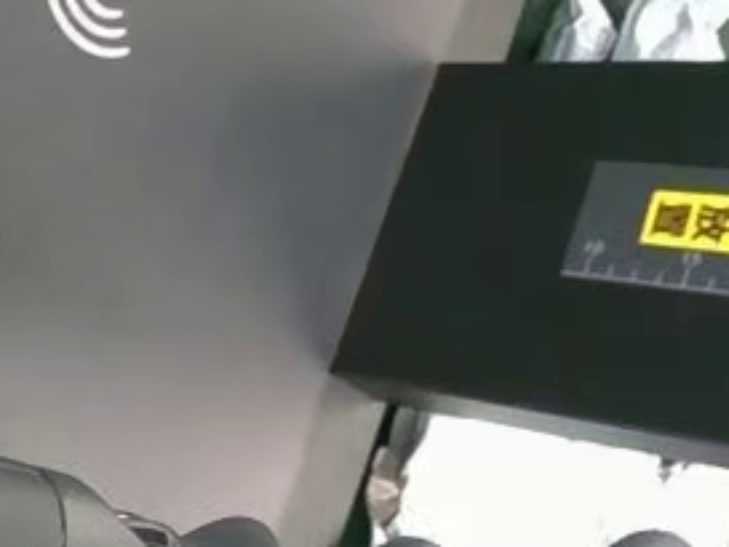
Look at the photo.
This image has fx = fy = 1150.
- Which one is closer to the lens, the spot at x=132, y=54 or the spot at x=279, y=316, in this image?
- The spot at x=132, y=54.
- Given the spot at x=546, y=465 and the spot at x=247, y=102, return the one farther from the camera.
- The spot at x=546, y=465.
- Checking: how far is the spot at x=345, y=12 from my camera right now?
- 46.5 cm.
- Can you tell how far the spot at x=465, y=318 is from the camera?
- 45.0 cm.
